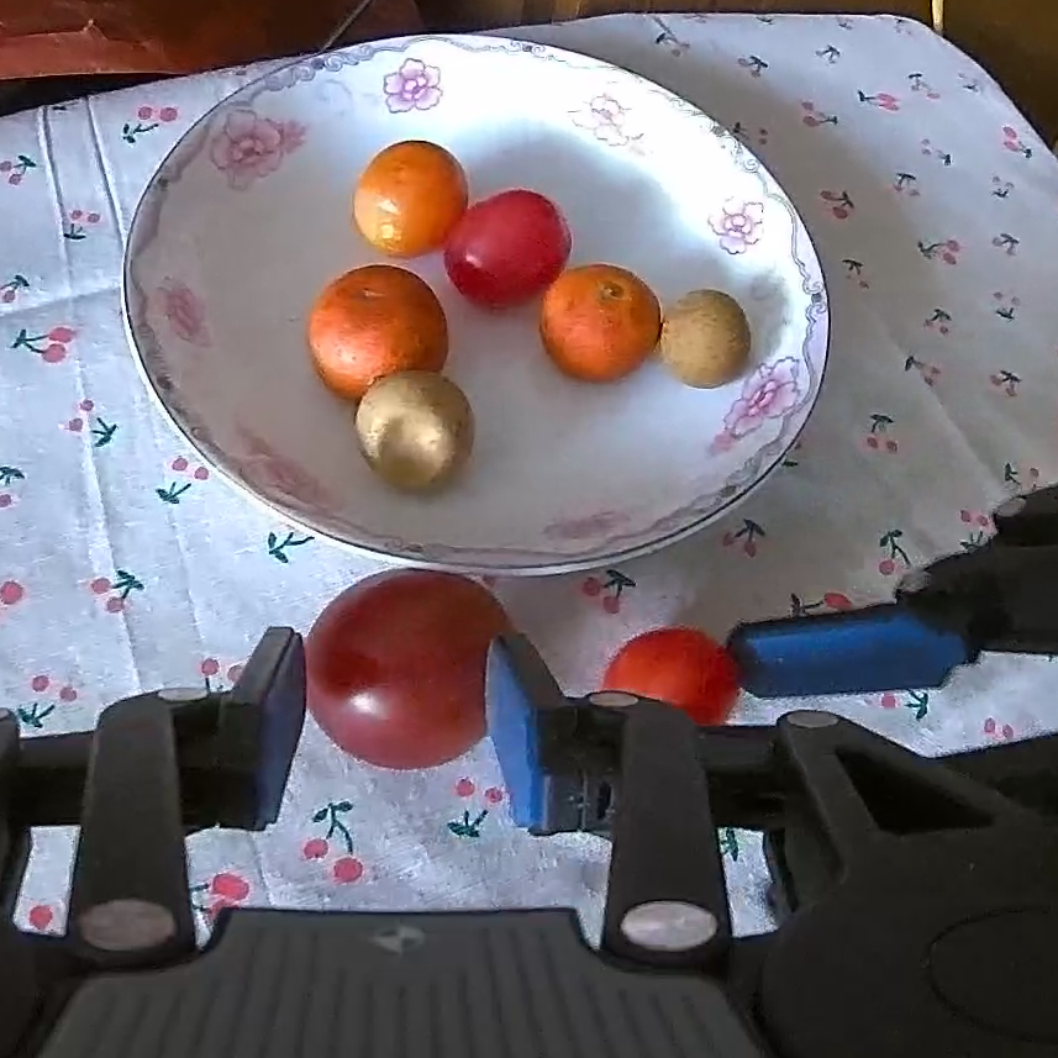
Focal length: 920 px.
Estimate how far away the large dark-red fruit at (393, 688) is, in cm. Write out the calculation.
True size ~ 3.9 cm
Edge pixels: (375, 765), (423, 571)
Apparent size = sqrt((423 - 375)**2 + (765 - 571)**2) = 200 px
Depth = focal length * true size / apparent size = 920 * 3.9 / 200 = 17.9 cm
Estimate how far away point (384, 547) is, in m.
0.182
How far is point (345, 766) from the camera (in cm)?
18.9
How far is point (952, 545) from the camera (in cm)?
21.7
